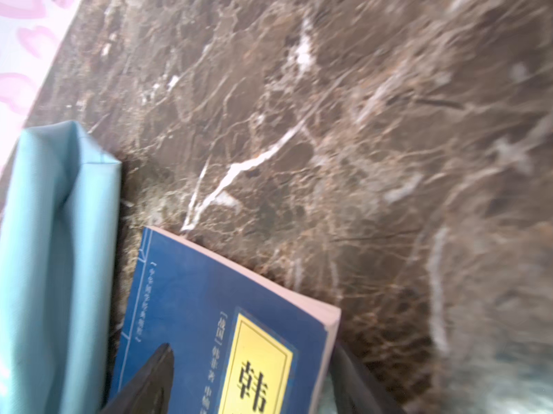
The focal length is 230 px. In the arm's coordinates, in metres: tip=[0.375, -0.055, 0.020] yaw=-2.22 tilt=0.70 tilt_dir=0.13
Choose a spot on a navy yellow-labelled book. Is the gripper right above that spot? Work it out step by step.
Navy yellow-labelled book: at (249, 335)
Going straight down, the gripper lands at: (253, 334)
Offset right in the picture ≈ -0.003 m
Offset up in the picture ≈ -0.001 m
Picture right, in the arm's axes = (cos(yaw), sin(yaw)) = (cos(-2.22), sin(-2.22)) = (-0.605, -0.797)
Picture up, in the arm's axes = (-sin(yaw), cos(yaw)) = (0.797, -0.605)
Move = offset right × picture right + offset up × picture up = -0.003 × (-0.605, -0.797) + (-0.001) × (0.797, -0.605) = (0.001, 0.003) m
Target = tip + move = (0.375, -0.055) + (0.001, 0.003) = (0.376, -0.052) m
Length of the move = √(0.001² + 0.003²) = 0.003 m
Lined up (within 0.02 m)? 0.003 < 0.02, so yes
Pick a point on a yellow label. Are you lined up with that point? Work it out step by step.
Yellow label: at (260, 358)
Going straight down, the gripper lands at: (253, 334)
Offset right in the picture ≈ 0.003 m
Offset up in the picture ≈ -0.008 m
Picture right, in the arm's axes = (cos(yaw), sin(yaw)) = (cos(-2.22), sin(-2.22)) = (-0.605, -0.797)
Picture up, in the arm's axes = (-sin(yaw), cos(yaw)) = (0.797, -0.605)
Move = offset right × picture right + offset up × picture up = 0.003 × (-0.605, -0.797) + (-0.008) × (0.797, -0.605) = (-0.008, 0.002) m
Target = tip + move = (0.375, -0.055) + (-0.008, 0.002) = (0.367, -0.053) m
Length of the move = √((-0.008)² + 0.002²) = 0.008 m
Lined up (within 0.02 m)? 0.008 < 0.02, so yes
